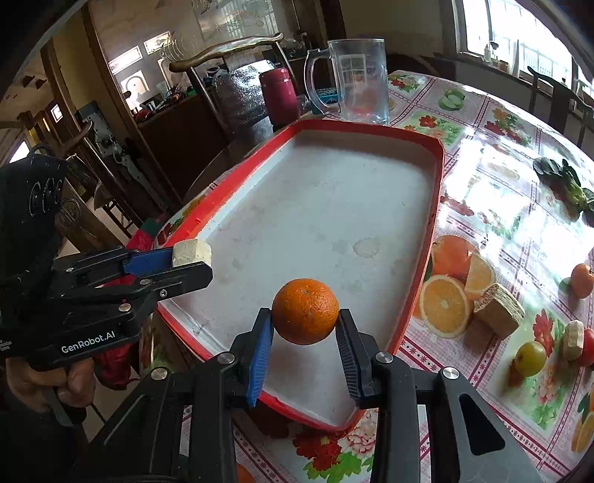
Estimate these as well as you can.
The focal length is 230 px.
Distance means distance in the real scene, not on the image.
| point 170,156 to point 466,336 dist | 125.0 centimeters |
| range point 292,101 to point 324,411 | 51.9 centimeters |
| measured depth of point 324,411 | 11.6 centimeters |
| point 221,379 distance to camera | 6.6 centimeters |
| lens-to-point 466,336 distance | 12.1 centimeters |
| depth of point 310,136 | 29.8 centimeters |
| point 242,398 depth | 6.3 centimeters |
